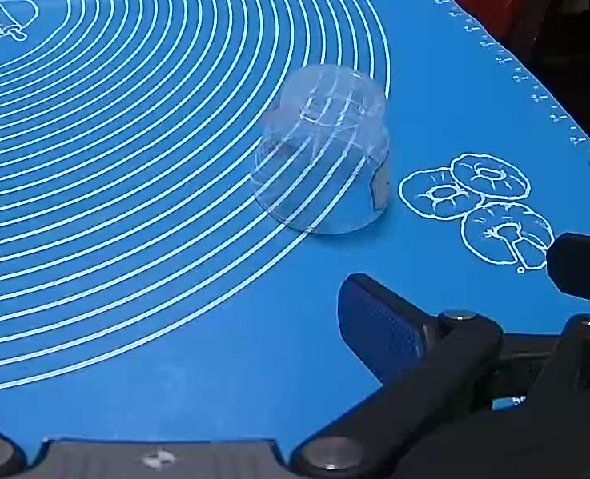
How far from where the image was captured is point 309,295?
22.5cm

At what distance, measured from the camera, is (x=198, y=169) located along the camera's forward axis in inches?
10.32

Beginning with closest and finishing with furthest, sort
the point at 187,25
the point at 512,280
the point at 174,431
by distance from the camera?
1. the point at 174,431
2. the point at 512,280
3. the point at 187,25

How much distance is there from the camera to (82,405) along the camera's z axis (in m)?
0.184

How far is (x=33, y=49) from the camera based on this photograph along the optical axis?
314 millimetres

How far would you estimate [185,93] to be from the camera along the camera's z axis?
0.298 metres

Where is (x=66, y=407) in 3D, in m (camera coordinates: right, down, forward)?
(-0.072, 0.058, 0.182)

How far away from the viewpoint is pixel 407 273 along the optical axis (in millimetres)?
236

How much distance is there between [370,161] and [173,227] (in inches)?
3.26

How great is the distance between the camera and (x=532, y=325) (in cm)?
22.4

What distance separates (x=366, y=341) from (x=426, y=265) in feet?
0.368

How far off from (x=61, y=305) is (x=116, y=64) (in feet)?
0.529

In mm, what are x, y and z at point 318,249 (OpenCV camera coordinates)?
(9, 4, 240)

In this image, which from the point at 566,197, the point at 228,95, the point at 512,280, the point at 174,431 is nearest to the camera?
the point at 174,431

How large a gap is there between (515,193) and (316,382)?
138 millimetres

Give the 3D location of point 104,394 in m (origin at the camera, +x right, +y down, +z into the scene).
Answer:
(-0.061, 0.053, 0.188)

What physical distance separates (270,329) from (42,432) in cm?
8.6

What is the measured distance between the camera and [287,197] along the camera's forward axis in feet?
0.808

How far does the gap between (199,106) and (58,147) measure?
0.074 metres

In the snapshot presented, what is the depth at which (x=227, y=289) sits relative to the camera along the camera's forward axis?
0.223m

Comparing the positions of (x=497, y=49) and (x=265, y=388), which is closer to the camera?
(x=265, y=388)

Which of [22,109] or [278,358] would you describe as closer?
[278,358]

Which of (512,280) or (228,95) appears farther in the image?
(228,95)
